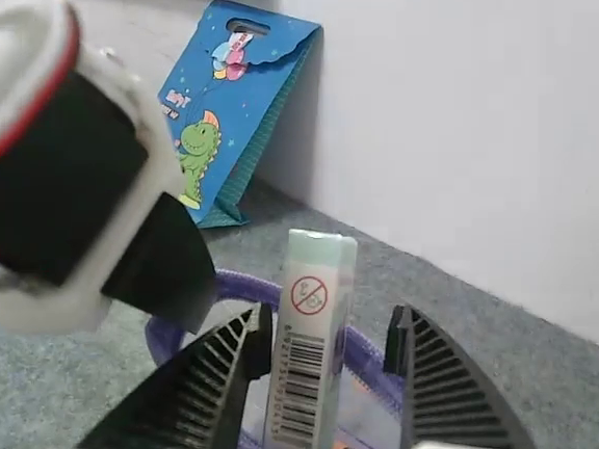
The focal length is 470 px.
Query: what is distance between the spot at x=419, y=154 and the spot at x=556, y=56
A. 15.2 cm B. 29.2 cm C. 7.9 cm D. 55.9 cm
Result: A.
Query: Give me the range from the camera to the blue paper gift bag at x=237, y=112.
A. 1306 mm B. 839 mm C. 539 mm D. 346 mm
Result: C.
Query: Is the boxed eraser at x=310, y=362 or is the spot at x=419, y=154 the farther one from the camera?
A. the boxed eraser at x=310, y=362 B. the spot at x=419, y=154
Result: B.
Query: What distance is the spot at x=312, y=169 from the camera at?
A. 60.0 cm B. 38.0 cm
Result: A.
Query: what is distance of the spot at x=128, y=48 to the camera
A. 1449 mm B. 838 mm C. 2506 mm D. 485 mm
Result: B.
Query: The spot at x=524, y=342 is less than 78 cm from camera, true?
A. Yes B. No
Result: A.
